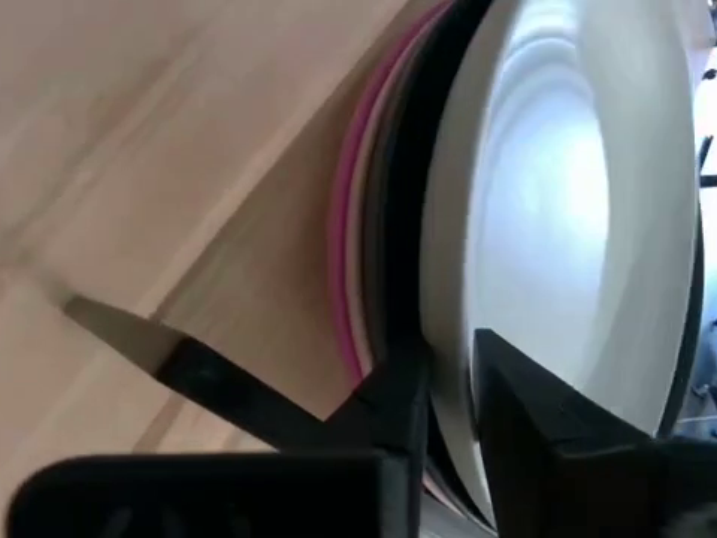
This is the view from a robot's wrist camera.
Q: How far should you strafe to line up with the off-white plate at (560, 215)? (Unit: mm) Don't use digits.
A: Forty-five millimetres to the right.
Q: In the wrist-mounted camera's frame, is an up or a down shift needed to point at the off-white plate?
A: Up.
Q: Along the gripper's forward direction, how far do the fingertips have left to the off-white plate? (Unit: mm) Don't use digits.
A: Seventy-four millimetres.
